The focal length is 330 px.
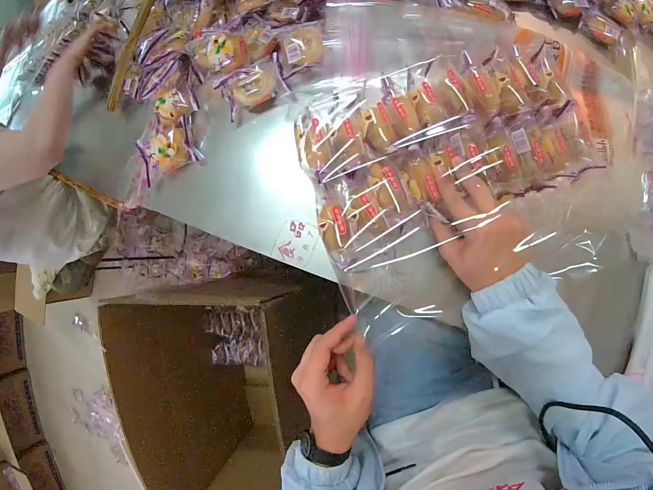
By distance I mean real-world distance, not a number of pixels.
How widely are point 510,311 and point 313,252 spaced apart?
238 mm

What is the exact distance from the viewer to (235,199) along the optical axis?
17.05 inches

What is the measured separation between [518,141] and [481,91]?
70 mm

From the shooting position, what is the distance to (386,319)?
437mm

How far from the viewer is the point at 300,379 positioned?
1.009 feet

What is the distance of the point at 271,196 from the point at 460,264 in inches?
9.73

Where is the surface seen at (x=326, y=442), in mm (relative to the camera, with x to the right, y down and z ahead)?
(-7, 208, 306)

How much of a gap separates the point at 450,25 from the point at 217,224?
1.359 feet

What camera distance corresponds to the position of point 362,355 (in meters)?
0.32

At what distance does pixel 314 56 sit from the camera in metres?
0.39

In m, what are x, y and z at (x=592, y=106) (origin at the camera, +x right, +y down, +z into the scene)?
(0.380, -0.222, 0.340)

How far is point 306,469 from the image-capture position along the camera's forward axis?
30.4cm

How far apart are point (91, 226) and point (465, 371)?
0.80 metres

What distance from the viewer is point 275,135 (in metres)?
0.42

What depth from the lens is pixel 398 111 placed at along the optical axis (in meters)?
0.34

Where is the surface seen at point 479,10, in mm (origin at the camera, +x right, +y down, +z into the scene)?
(192, -337, 338)

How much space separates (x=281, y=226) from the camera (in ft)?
1.37

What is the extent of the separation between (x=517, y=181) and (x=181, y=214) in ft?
1.44
